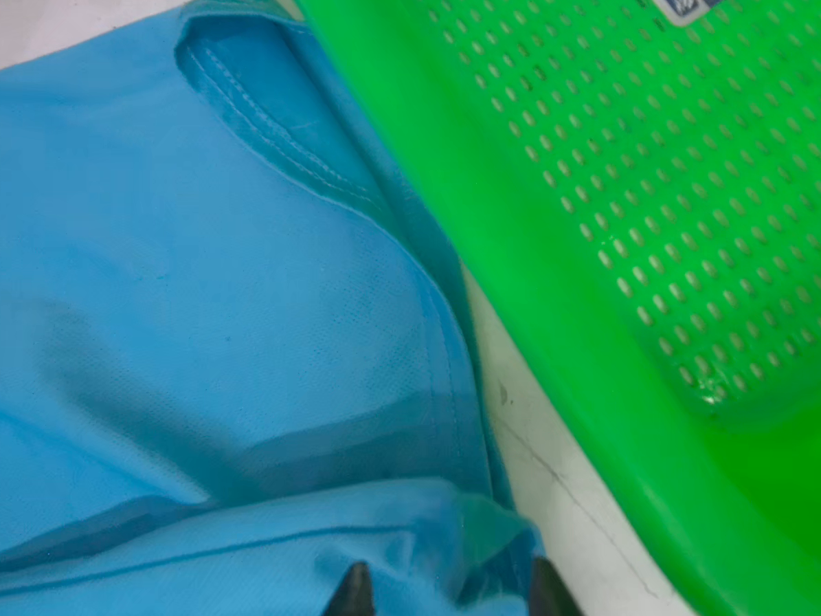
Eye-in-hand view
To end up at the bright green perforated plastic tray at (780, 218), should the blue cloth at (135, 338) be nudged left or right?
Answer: Right
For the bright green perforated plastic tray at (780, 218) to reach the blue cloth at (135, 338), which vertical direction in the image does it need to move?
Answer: Down
